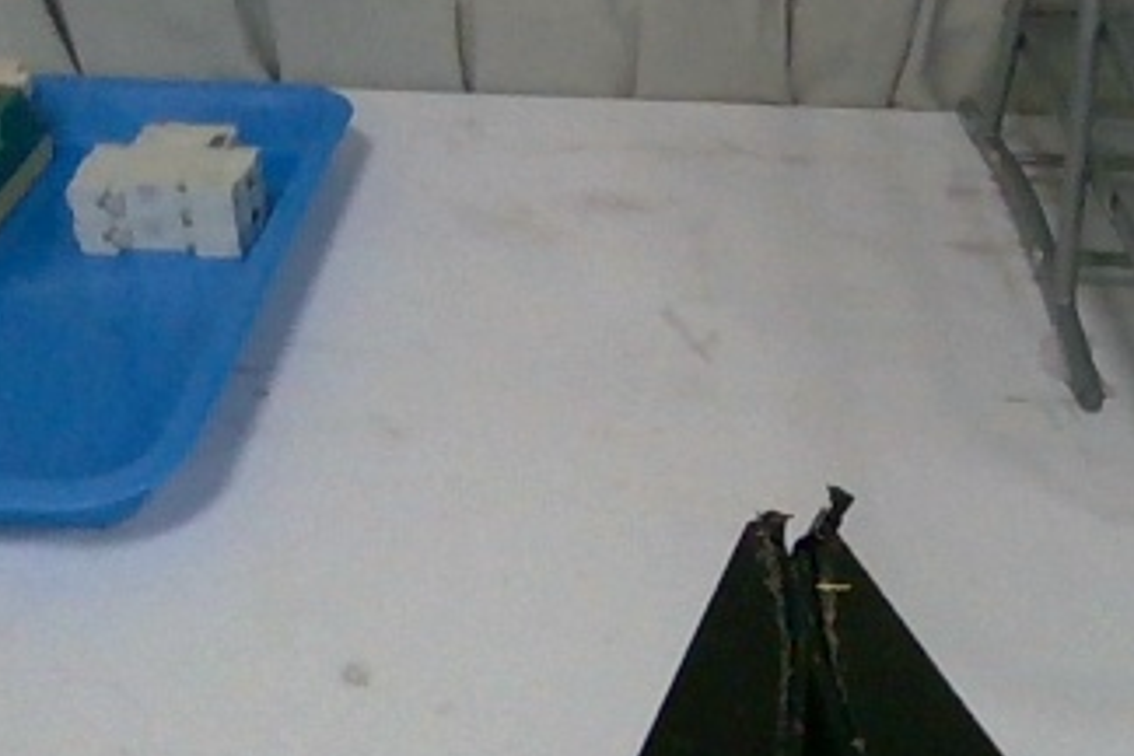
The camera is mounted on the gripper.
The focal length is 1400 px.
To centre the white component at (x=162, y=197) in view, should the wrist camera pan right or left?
left
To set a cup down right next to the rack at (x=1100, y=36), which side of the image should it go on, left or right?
right
